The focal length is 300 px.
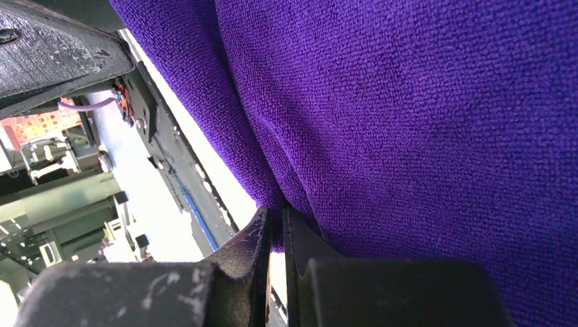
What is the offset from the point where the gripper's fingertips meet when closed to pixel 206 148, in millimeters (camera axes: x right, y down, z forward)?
(-62, -34, 83)

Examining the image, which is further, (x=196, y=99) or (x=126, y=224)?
(x=126, y=224)

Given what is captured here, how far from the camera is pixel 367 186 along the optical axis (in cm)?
9.8

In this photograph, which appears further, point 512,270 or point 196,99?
point 196,99

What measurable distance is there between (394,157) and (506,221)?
0.031m

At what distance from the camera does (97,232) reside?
469.4 centimetres

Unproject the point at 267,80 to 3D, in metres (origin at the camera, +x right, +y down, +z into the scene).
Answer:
(-0.008, -0.033, 0.114)

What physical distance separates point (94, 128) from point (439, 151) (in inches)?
32.21

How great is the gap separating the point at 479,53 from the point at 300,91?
5.7 cm

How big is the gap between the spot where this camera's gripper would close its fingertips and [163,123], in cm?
20.2

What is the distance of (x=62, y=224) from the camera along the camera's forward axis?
444.8cm

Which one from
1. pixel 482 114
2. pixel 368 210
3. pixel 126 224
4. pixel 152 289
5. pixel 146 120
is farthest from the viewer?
pixel 126 224

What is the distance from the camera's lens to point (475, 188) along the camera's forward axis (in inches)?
2.92

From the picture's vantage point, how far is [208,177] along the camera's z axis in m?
0.255

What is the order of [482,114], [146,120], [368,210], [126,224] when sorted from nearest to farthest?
[482,114]
[368,210]
[146,120]
[126,224]

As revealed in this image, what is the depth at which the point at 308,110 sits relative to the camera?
10.6 centimetres

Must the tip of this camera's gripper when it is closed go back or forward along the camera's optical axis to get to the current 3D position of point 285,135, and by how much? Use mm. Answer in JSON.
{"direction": "back", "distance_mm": 36}

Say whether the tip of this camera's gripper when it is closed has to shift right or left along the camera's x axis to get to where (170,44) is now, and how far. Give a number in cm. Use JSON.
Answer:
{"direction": "left", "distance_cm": 4.1}

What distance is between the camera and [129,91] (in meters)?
0.319

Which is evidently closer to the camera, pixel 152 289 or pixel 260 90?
pixel 152 289

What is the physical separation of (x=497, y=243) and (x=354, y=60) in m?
0.062

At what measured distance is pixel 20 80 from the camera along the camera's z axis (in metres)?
0.109

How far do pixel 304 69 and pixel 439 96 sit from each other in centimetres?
4.6

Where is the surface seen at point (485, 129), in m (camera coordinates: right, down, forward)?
(0.045, -0.008, 0.067)

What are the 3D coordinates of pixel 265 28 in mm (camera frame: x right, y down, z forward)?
(-9, -50, 108)

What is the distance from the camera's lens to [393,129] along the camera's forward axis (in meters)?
0.083
